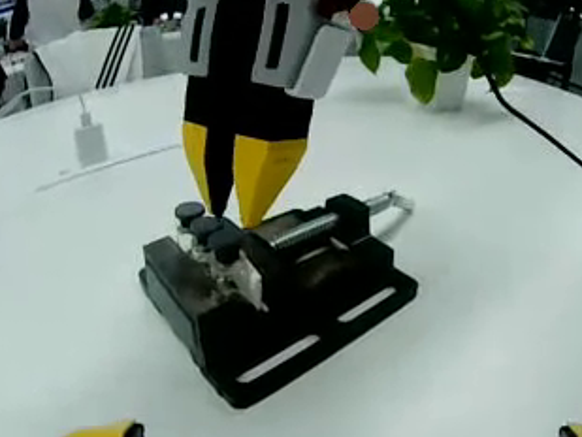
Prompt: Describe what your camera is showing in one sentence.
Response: A gripper with yellow and black fingers is poised over small dark-capped vials in a black vise on a white table, with a white plug adapter and a leafy plant behind it.

Prompt: which is nearer, the surface at (95, 210) or the small white adapter at (89, 134)
Response: The surface at (95, 210).

Prompt: Estimate how far from the lens the vise at (277, 285) is. Give it in millimetres. Spell it out.
Response: Two hundred twelve millimetres.

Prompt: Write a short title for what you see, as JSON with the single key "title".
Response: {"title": "Gripper Above a Black Vise Holding Small Vials"}

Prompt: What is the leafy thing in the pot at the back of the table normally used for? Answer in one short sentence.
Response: A potted plant is normally used to decorate a room.

